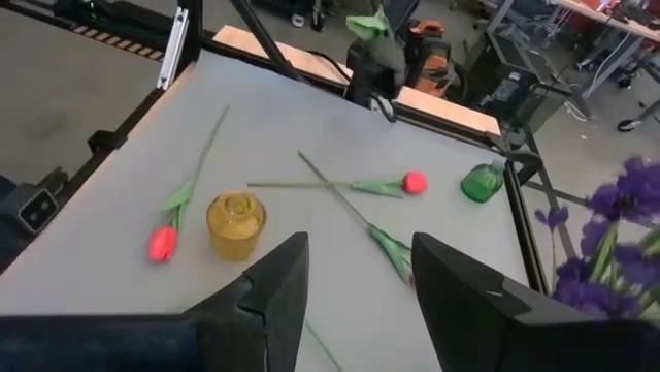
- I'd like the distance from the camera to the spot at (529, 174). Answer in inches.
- Roughly 30.4 inches from the viewpoint.
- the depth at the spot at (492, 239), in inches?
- Maybe 24.1 inches.
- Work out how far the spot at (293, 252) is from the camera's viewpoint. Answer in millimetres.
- I'd estimate 87 millimetres.
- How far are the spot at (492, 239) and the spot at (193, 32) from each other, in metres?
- They're about 0.696 metres apart.
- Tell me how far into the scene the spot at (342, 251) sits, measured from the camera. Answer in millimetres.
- The spot at (342, 251) sits about 510 millimetres away.
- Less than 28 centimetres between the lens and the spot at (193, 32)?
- nope
